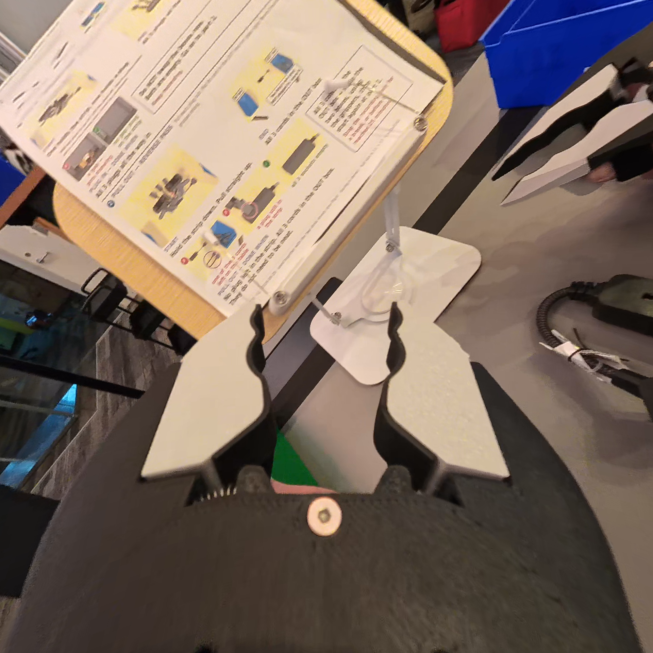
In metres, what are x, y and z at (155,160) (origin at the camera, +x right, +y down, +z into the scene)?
(-0.151, -0.146, 0.242)

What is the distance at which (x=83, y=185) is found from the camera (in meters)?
0.240

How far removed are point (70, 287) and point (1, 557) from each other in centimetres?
329.8

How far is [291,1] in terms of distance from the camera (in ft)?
0.803

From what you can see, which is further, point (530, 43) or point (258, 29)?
point (530, 43)

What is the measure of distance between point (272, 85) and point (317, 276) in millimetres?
175

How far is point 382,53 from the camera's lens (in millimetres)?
248

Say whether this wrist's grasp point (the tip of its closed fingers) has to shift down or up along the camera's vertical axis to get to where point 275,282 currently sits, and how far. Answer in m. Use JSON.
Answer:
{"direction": "up", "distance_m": 0.028}

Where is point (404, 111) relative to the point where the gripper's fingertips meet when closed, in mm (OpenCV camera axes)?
(70, -180, 102)

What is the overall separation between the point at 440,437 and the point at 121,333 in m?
3.974

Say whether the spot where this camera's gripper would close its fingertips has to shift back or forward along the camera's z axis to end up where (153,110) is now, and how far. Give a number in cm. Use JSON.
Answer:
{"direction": "forward", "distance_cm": 10.0}

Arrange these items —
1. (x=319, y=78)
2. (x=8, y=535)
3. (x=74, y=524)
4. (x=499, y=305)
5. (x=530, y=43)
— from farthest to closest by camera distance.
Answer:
1. (x=8, y=535)
2. (x=530, y=43)
3. (x=499, y=305)
4. (x=319, y=78)
5. (x=74, y=524)

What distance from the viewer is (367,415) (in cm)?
33.2

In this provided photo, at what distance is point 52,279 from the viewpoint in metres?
2.984

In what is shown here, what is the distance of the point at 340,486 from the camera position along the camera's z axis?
312 mm

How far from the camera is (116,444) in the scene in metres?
0.065

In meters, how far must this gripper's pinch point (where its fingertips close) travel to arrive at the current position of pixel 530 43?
0.460

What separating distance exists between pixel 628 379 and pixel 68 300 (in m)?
5.291

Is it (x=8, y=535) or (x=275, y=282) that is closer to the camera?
(x=275, y=282)

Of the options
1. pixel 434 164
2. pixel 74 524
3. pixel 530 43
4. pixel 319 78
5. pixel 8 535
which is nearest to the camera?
pixel 74 524

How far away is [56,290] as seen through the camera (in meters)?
3.594

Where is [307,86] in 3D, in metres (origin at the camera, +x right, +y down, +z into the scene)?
(-0.017, -0.216, 0.247)

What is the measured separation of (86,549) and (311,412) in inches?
13.35

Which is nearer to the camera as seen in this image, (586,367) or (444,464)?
(444,464)

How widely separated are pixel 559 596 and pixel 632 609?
25.4cm

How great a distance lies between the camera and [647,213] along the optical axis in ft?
0.879

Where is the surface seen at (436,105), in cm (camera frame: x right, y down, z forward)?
(10.2, -20.4, 25.3)
